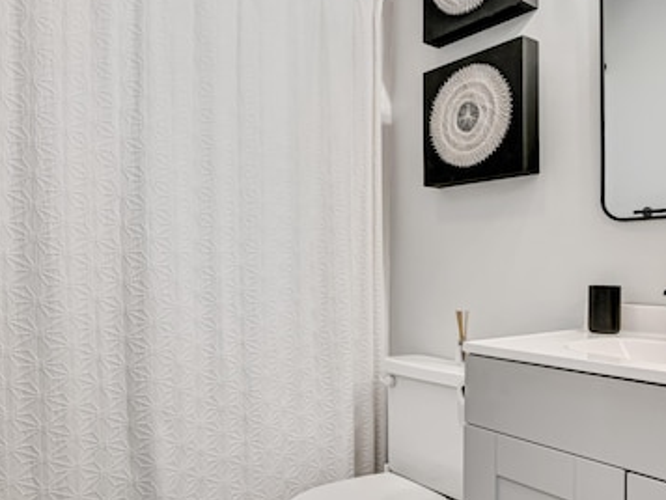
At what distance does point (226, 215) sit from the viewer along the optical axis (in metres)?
1.73

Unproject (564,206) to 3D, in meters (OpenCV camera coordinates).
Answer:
(0.64, -0.12, 1.58)

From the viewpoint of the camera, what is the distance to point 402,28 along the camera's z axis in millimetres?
2133

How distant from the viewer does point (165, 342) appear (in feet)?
5.27

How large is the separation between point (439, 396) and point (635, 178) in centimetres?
78

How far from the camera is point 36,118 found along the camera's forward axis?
1.44 metres

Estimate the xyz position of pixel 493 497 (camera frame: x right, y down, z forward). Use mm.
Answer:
(318, 490, 1133)

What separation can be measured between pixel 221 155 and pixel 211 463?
2.98 ft

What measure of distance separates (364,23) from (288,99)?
1.51 ft

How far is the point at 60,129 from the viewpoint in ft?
4.80

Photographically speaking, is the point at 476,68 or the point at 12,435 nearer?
the point at 12,435

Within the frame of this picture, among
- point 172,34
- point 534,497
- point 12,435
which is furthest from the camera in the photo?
point 172,34

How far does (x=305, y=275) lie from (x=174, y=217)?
48cm

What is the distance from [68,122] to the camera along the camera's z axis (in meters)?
1.48

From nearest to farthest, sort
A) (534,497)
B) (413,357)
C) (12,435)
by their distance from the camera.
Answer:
(534,497) < (12,435) < (413,357)

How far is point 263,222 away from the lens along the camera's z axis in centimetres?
181

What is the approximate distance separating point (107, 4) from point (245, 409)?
1.21 m

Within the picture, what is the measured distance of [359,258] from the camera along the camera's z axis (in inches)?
79.3

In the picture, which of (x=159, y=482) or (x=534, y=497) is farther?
(x=159, y=482)

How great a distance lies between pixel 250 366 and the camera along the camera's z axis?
1.77 meters

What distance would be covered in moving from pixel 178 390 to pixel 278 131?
2.80 feet

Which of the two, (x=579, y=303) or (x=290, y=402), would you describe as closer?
(x=579, y=303)

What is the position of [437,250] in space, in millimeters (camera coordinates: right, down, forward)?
(361, 3, 1977)
